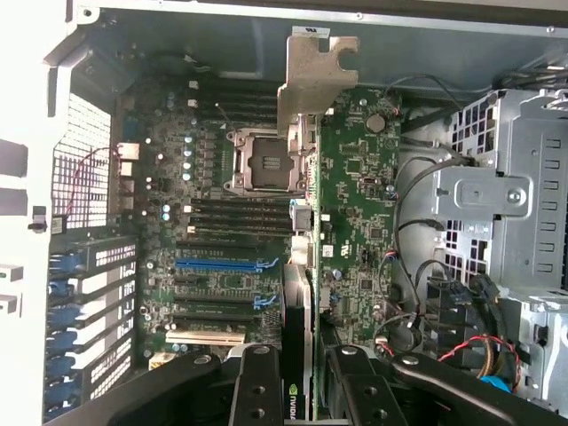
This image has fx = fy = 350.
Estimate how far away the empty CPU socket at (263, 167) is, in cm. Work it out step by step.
True span ≈ 7.4 cm
Opposite edges: (263, 129), (263, 195)
Span in pixels = 195 − 129 = 66 px
Distance from the camera = focal length × true span ÷ span in pixels = 350 × 7.4 ÷ 66 = 39.2 cm
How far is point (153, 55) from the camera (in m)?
0.336
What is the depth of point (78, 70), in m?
0.261
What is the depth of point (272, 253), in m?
0.391
